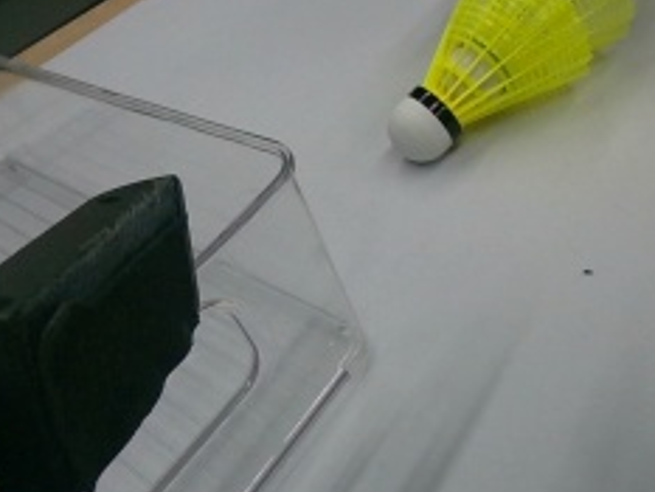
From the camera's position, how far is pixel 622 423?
152mm

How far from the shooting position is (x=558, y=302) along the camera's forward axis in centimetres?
18.3

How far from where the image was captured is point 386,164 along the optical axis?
0.840ft

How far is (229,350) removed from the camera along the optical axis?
21.2cm

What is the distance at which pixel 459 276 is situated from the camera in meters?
0.203

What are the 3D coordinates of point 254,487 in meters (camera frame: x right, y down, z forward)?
(-0.019, 0.067, 0.176)

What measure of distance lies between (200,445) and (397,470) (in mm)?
52

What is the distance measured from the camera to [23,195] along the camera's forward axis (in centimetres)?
32.0

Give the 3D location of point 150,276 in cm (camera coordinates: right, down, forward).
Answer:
(-2.3, 0.4, 8.6)

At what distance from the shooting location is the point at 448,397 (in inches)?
6.88

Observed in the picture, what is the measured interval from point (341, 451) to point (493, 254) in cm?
8.2

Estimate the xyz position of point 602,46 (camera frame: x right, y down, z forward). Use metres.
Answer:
(0.118, -0.086, 0.246)

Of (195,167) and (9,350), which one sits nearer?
(9,350)

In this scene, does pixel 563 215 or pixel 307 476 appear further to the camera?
pixel 563 215

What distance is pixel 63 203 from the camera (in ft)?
0.999

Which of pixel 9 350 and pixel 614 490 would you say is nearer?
pixel 9 350

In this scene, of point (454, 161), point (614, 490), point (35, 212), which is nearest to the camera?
point (614, 490)

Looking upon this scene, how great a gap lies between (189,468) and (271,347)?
0.053 metres

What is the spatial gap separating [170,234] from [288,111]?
22.6 cm

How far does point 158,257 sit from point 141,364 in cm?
1.4

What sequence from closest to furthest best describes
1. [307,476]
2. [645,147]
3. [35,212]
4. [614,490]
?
[614,490], [307,476], [645,147], [35,212]

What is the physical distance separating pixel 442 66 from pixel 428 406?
0.436 feet

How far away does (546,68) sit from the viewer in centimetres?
23.4
